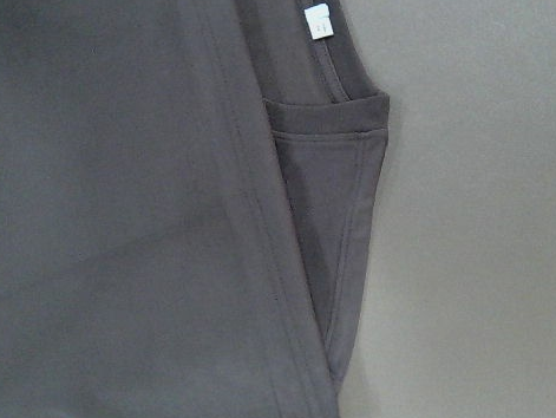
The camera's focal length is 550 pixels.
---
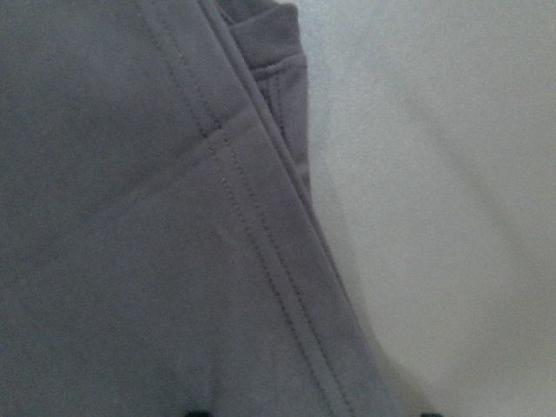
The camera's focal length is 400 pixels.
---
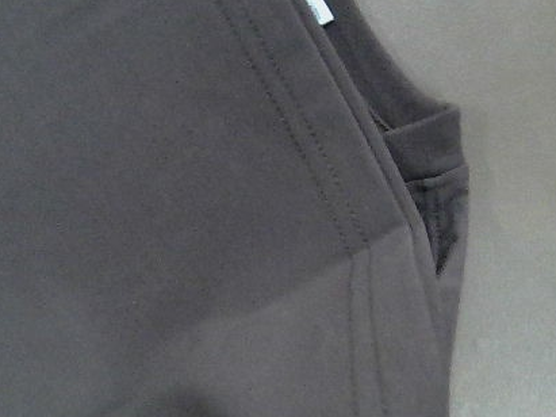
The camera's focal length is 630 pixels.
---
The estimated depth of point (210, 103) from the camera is 8.8 inches.
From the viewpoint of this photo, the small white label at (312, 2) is 8.4 inches away.
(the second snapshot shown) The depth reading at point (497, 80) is 5.7 inches.
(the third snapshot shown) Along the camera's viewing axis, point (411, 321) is 7.7 inches out.
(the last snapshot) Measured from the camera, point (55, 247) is 9.2 inches away.
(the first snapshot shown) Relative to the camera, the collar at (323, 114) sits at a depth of 11.7 inches.
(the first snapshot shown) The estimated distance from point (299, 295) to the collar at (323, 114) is 4.0 inches.
